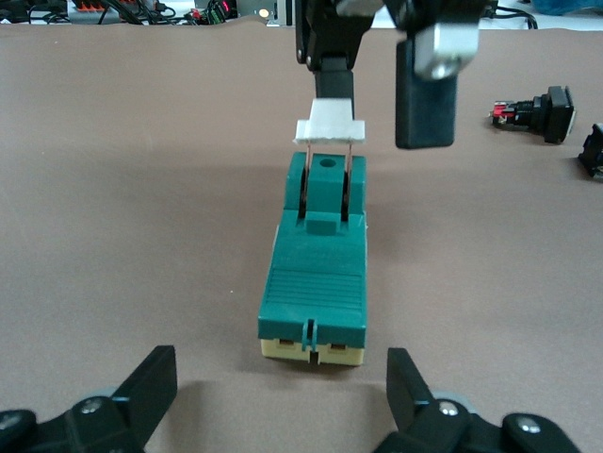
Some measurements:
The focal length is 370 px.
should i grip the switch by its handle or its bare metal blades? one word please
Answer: handle
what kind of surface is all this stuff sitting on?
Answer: a plain brownish tabletop
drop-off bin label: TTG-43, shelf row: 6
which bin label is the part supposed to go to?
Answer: it should go to the bin labelled TTG-43.
What depth would a depth sensor at the camera report for the spot at pixel (324,258) in m?
Answer: It's 0.167 m away.
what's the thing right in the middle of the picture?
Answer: it's a teal and cream knife-style electrical switch with a white handle and copper blades.
Give me the range from the camera to the load switch at (316,274). Use m.
Answer: Estimated at 0.160 m.
